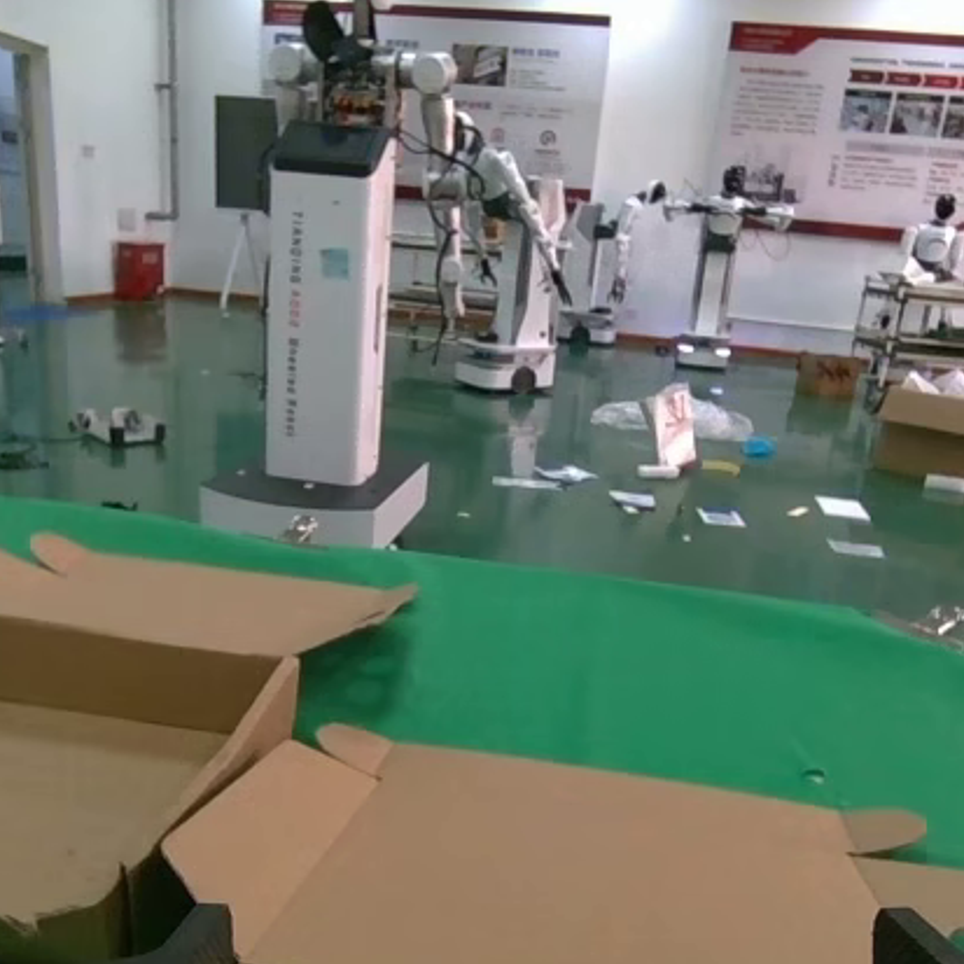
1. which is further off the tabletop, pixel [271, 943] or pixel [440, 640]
It's pixel [271, 943].
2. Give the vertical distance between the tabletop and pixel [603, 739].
It's 0.0cm up.
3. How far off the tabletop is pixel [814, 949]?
Its height is 3.8cm.
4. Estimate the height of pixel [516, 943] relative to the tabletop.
It's 4.5cm up.
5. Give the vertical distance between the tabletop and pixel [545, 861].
Its height is 3.0cm.
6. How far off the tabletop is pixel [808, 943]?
Its height is 3.7cm.
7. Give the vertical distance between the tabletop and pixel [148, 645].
It's 4.7cm up.
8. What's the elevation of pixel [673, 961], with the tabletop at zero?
Its height is 4.4cm.
